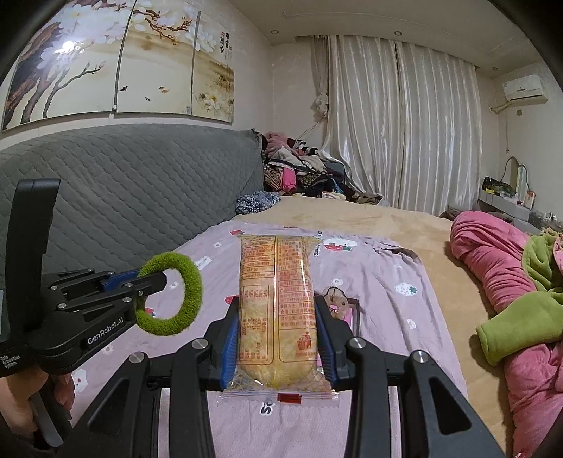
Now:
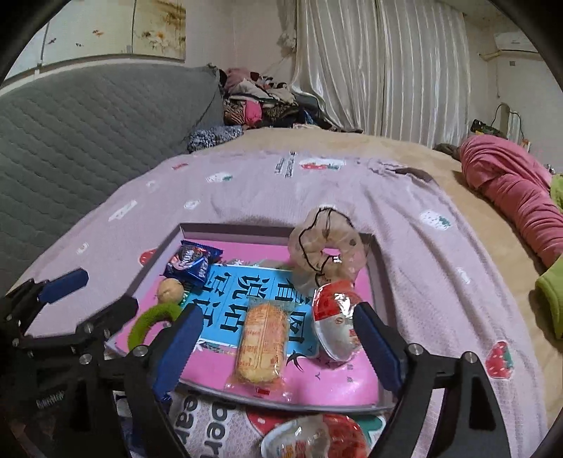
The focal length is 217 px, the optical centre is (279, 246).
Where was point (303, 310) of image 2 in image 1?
hidden
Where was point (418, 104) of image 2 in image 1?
[434, 168]
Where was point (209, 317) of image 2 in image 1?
hidden
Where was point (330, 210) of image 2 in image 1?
[334, 288]
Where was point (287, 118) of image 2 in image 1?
[317, 186]
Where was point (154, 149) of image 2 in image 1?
[211, 210]
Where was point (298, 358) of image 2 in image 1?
hidden
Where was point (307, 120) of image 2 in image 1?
[334, 188]
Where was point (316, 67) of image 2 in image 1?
[344, 133]
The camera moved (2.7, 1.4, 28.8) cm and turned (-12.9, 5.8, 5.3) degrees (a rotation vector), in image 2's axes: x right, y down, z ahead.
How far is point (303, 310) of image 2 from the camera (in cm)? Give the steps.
Match in image 1: hidden, so can't triangulate
Depth ≈ 22.8 cm
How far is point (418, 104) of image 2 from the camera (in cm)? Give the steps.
Match in image 1: (434, 168)
Lens distortion: too large to triangulate
Depth ≈ 168.3 cm
